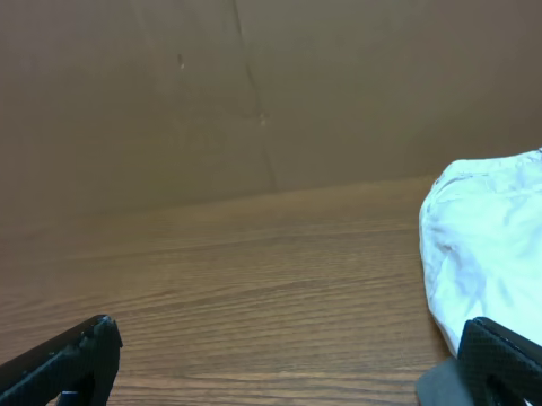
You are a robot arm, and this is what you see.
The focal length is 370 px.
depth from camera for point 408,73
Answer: The camera is 52cm from point 408,73.
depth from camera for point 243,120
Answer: The camera is 59cm from point 243,120.
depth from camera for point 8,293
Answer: The camera is 51cm from point 8,293.
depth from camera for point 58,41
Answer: The camera is 57cm from point 58,41.
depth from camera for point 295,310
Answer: The camera is 37cm from point 295,310.
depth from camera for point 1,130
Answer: The camera is 66cm from point 1,130.
